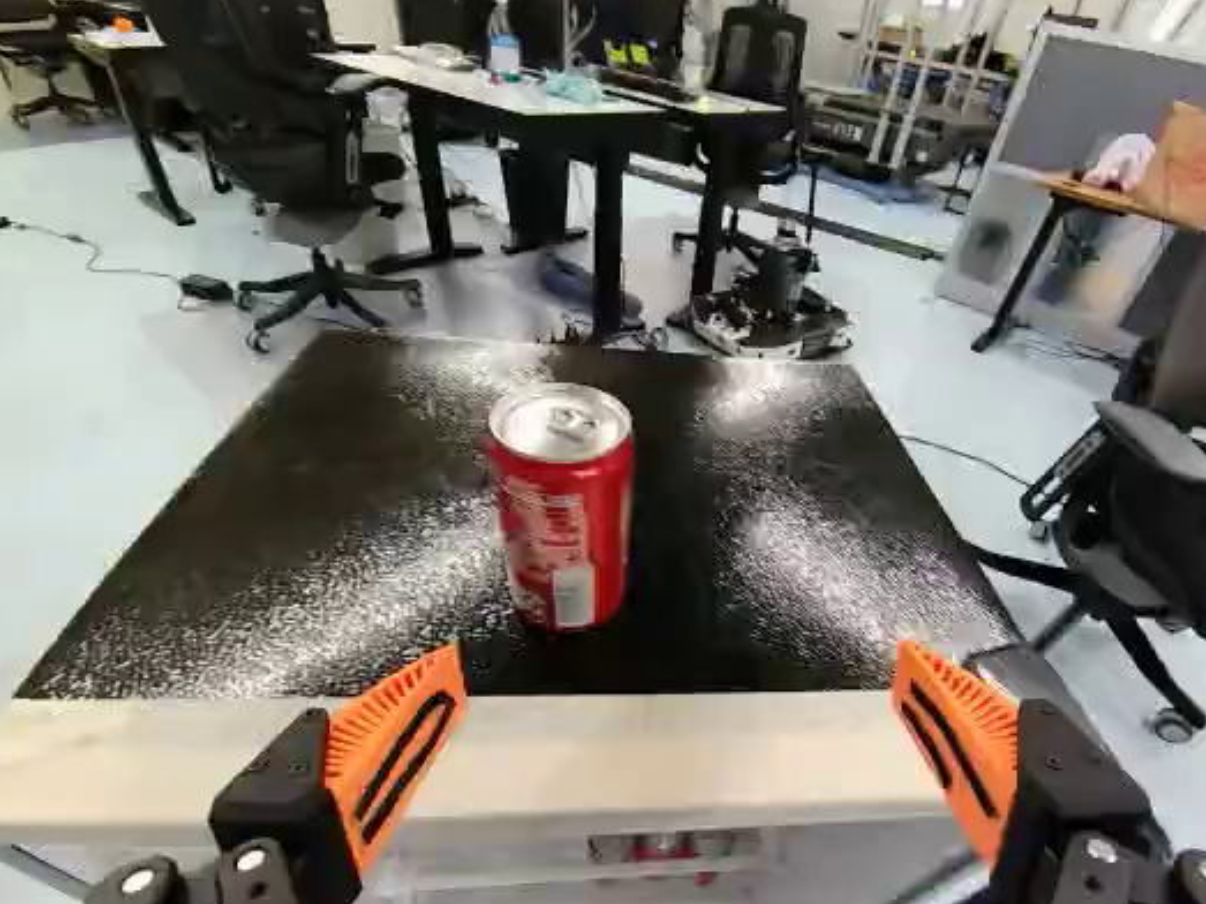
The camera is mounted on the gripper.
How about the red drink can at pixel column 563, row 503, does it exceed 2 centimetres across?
Yes
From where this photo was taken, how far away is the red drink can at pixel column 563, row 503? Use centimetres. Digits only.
21.1
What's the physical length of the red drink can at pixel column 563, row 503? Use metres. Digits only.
0.112
